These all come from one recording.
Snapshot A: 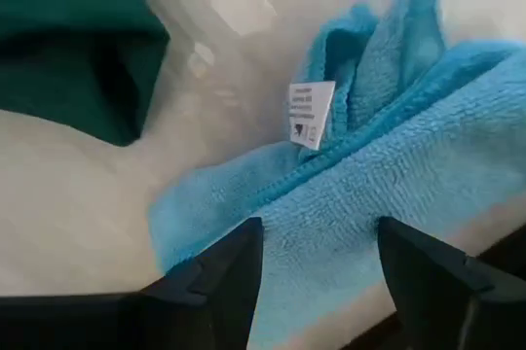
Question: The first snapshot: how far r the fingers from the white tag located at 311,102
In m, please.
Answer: 0.045 meters.

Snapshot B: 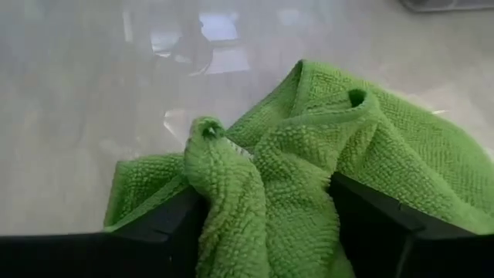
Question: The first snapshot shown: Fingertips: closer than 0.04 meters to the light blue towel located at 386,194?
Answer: Yes.

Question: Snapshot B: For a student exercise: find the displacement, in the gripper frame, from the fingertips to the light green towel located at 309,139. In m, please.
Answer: 0.012 meters to the right, then 0.023 meters up, then 0.007 meters back.

